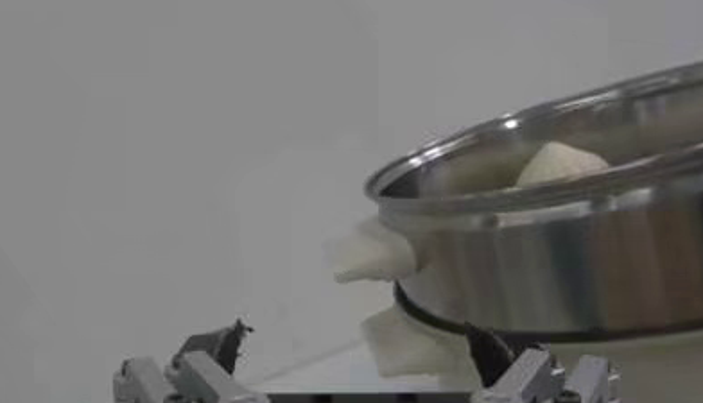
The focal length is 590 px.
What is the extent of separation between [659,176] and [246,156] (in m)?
0.461

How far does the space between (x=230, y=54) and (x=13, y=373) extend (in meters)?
0.408

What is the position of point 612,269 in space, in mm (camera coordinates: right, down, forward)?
(114, 30, 263)

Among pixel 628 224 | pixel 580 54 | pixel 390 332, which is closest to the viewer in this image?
pixel 628 224

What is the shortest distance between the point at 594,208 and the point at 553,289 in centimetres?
4.3

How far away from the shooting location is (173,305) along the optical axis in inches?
25.23

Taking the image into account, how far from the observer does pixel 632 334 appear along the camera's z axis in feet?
0.871

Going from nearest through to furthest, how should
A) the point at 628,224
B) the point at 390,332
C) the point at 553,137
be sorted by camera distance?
1. the point at 628,224
2. the point at 390,332
3. the point at 553,137

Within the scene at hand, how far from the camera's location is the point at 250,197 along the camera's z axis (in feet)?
2.124

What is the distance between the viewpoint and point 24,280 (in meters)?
0.594

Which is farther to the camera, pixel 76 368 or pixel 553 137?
pixel 76 368

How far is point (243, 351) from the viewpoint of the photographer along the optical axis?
669 millimetres

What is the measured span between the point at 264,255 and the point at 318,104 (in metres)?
0.178

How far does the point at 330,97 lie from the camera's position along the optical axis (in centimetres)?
65.6

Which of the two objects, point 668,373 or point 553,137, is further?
point 553,137

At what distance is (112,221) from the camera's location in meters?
0.610

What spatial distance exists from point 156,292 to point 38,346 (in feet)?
0.439

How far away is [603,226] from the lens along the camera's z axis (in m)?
0.260

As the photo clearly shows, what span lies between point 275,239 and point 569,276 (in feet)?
1.418

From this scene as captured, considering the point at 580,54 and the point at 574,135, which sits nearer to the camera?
the point at 574,135

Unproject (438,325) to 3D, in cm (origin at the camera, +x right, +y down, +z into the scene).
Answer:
(4.7, 6.8, 32.9)

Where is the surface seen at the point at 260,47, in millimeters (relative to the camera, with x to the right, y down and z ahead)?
(-98, -164, 626)

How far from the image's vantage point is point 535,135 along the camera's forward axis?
47.8 centimetres
